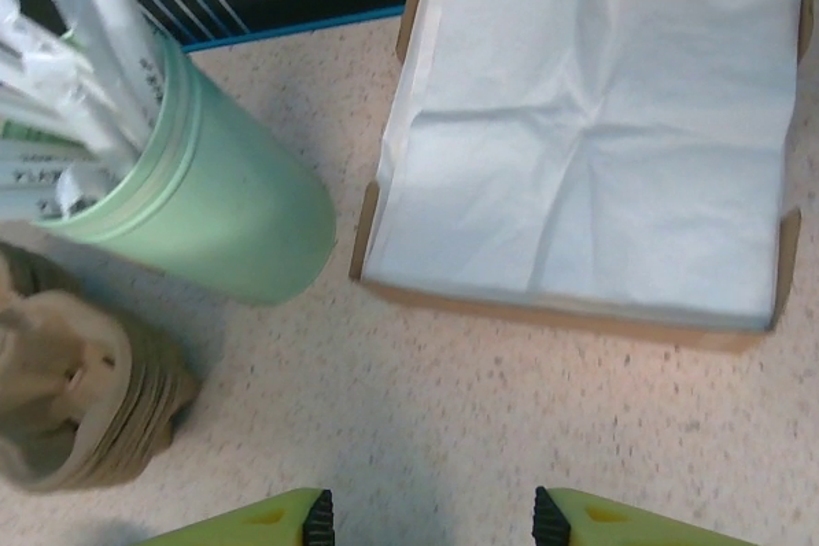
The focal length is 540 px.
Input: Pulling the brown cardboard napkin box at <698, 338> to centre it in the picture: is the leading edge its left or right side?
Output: left
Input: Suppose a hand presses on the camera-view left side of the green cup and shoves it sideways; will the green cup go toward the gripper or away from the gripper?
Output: toward the gripper
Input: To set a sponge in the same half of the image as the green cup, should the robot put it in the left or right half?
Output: left
